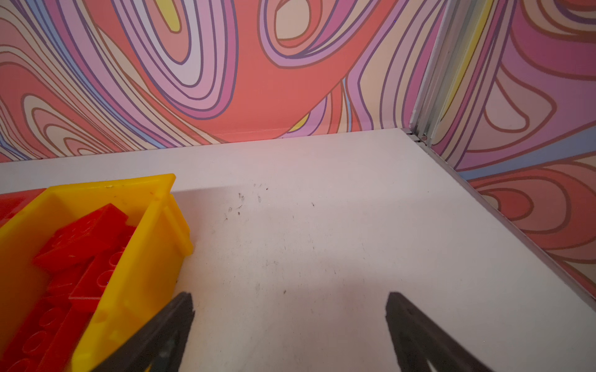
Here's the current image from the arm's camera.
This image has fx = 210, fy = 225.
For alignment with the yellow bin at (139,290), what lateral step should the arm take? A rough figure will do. Left: 4 inches.
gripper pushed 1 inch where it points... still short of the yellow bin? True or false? True.
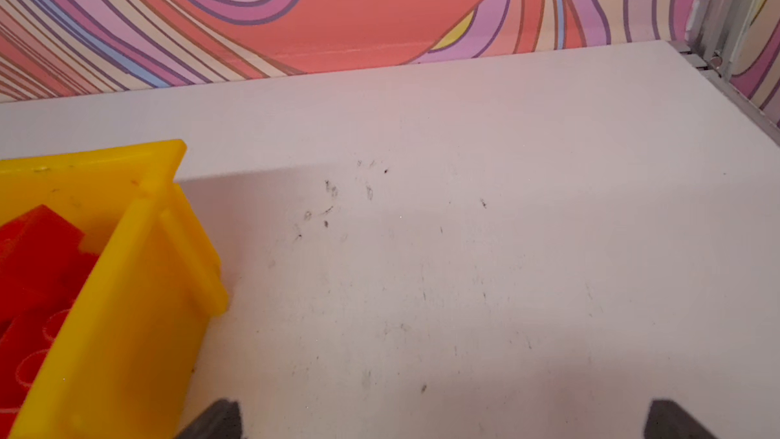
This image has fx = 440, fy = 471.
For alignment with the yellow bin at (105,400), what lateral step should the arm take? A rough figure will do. Left: 4 inches.
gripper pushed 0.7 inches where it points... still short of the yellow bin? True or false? True.
